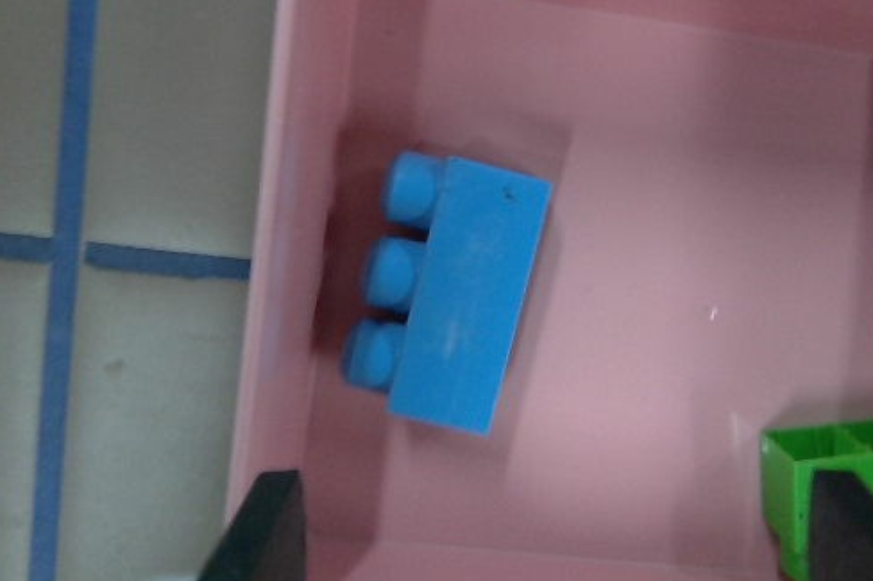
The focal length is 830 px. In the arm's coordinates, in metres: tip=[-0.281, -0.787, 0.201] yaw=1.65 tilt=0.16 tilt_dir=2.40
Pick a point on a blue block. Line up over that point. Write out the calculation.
Blue block: pixel (460, 281)
Going straight down, the gripper lands at: (490, 343)
Offset right in the picture ≈ -0.010 m
Offset up in the picture ≈ 0.023 m
Picture right, in the arm's axes = (cos(yaw), sin(yaw)) = (cos(1.65), sin(1.65)) = (-0.079, 0.997)
Picture up, in the arm's axes = (-sin(yaw), cos(yaw)) = (-0.997, -0.079)
Move = offset right * picture right + offset up * picture up = -0.010 * (-0.079, 0.997) + 0.023 * (-0.997, -0.079) = (-0.022, -0.012) m
New position = tip + move = (-0.281, -0.787) + (-0.022, -0.012) = (-0.303, -0.799) m
Distance to move = sqrt((-0.022)^2 + (-0.012)^2) = 0.025 m
Lined up already (within 0.02 m)? 0.025 >= 0.02, so no
